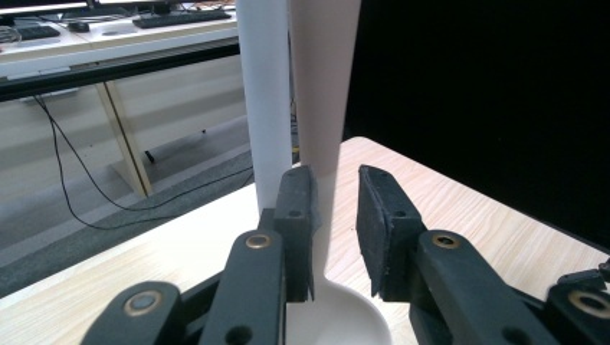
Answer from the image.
Need depth of pixel [455, 88] from the camera.
0.930 m

In this picture, how far from the camera is pixel [170, 17]?
1.440 m

i need the depth for pixel [511, 177]
0.924 m

